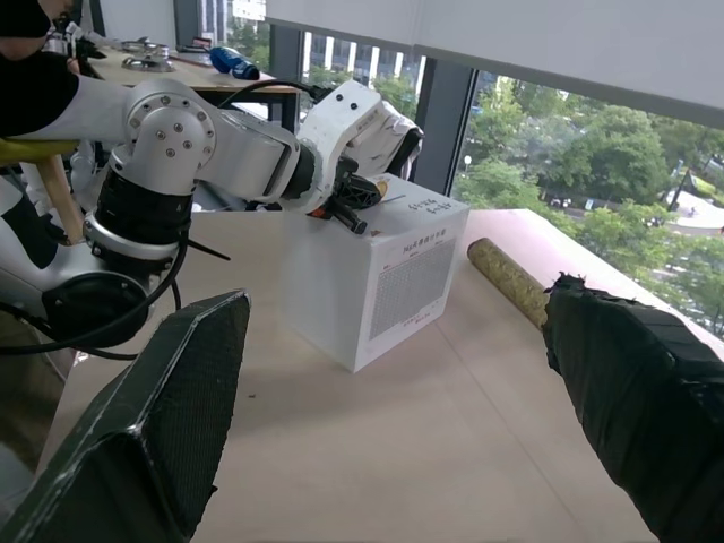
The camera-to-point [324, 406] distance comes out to 40.7 cm.
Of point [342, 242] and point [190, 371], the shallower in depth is point [190, 371].
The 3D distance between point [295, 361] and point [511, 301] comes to 29.6 cm.
